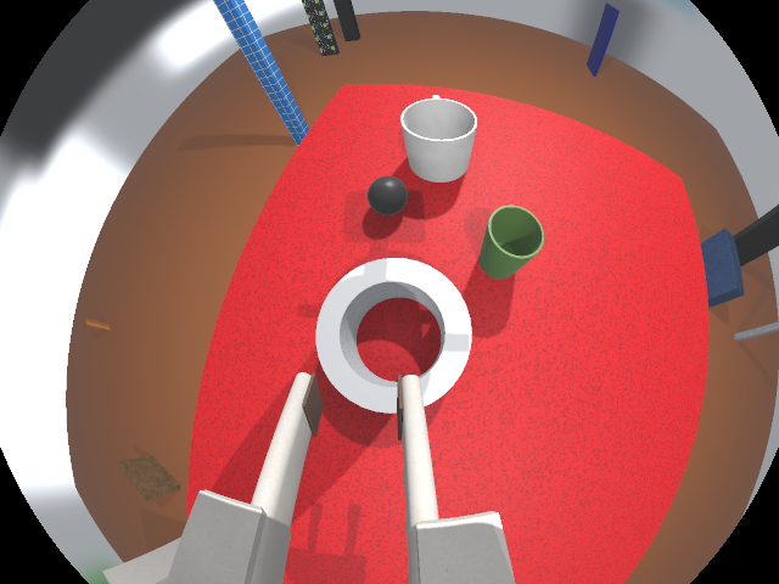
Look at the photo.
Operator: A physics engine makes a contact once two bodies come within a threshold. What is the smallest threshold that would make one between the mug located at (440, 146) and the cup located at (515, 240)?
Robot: Approx. 8 cm
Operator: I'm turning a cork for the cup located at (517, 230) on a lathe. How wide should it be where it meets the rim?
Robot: Approx. 4 cm
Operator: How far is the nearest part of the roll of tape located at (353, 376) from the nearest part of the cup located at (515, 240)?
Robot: Approx. 4 cm
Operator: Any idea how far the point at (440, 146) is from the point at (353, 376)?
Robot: Approx. 21 cm
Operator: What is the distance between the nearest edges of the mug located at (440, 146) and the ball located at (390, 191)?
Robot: Approx. 3 cm
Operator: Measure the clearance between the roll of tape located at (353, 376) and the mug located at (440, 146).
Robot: Approx. 11 cm
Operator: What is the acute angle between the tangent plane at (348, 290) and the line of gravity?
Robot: Approx. 90°
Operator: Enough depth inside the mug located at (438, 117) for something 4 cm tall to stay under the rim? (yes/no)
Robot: Yes
